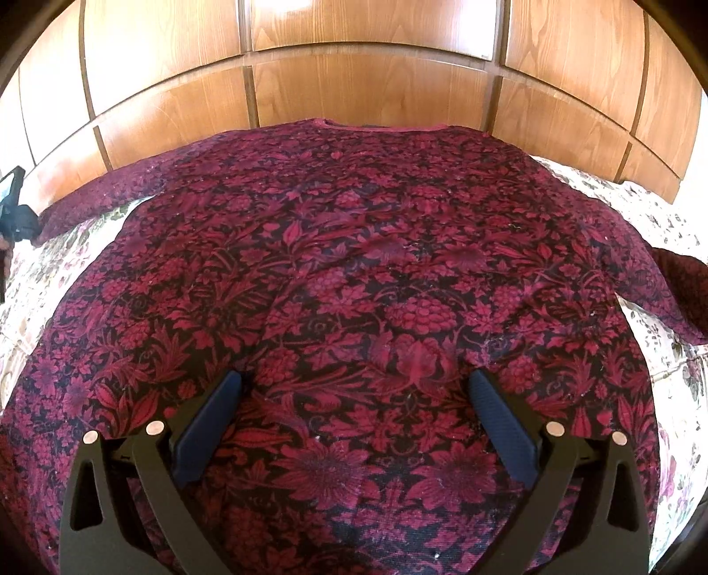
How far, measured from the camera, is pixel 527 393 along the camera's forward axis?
3.56 inches

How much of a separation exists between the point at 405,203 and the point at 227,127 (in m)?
0.402

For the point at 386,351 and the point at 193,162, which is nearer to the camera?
the point at 386,351

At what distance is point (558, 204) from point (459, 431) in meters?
0.234

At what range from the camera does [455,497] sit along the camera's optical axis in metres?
0.069

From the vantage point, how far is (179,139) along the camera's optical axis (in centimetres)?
37.8

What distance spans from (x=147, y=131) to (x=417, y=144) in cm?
51.4

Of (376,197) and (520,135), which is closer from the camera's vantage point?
(376,197)

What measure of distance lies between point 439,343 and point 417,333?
0.010 m

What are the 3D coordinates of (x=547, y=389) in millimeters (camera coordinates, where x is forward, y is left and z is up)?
(90, -82, -40)

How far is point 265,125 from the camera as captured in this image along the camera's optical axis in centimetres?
38.2

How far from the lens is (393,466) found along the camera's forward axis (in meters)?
0.077

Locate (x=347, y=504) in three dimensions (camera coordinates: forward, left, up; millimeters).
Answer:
(68, 2, -67)

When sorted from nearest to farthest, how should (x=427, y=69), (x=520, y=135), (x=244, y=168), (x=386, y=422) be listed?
1. (x=386, y=422)
2. (x=244, y=168)
3. (x=427, y=69)
4. (x=520, y=135)

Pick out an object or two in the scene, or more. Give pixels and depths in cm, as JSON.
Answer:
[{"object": "dark red floral sweater", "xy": [354, 274], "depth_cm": 13.3}, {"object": "wooden headboard", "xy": [354, 84], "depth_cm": 33.3}]

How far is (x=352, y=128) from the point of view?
0.274m

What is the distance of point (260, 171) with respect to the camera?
0.210 m

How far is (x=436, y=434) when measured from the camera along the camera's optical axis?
84 mm
